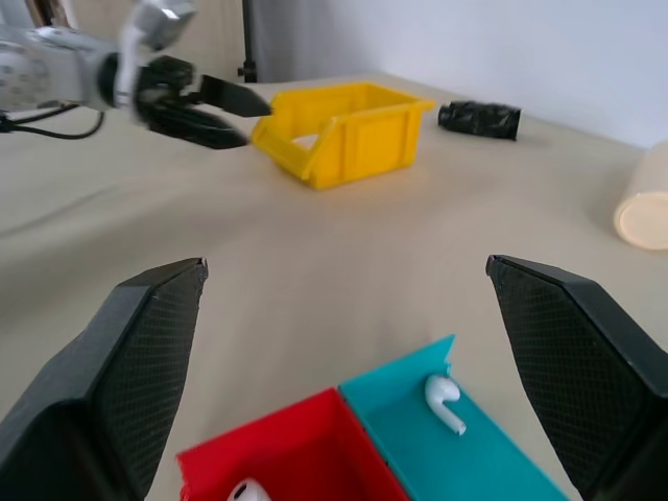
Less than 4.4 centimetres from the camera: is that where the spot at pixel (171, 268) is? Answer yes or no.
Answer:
No
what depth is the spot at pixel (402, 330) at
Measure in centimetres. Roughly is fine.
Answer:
~28 centimetres
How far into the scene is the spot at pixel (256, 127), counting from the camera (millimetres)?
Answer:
~493 millimetres
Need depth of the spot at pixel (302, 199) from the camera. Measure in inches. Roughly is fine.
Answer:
~17 inches
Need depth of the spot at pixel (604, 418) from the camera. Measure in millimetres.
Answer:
~62 millimetres
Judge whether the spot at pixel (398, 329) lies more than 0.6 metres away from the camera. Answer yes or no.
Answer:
No
